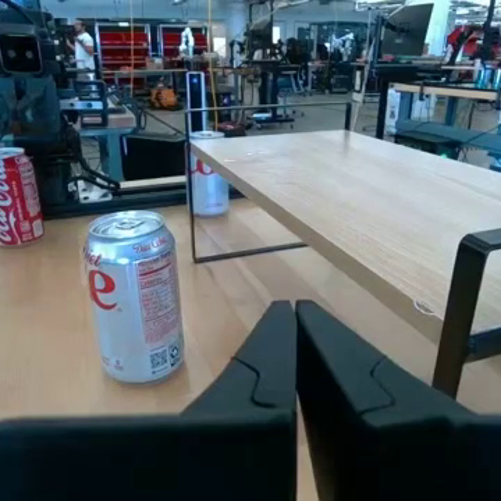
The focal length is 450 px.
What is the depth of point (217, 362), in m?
0.374
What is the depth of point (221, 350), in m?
0.390
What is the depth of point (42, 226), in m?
0.631
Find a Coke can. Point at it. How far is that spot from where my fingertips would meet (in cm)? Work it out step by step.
Where the fingertips would meet: at (290, 328), depth ≈ 10.9 cm
Coke can: at (128, 245), depth ≈ 30.0 cm
Ahead = object depth - fingertip depth = 30.0 - 10.9 = 19.1 cm
Right of the fingertips ≈ -8.9 cm
Down from the fingertips ≈ -2.3 cm
Distance = √(ahead² + right² + down²) = √(19.1² + (-8.9)² + (-2.3)²) = 21.2 cm
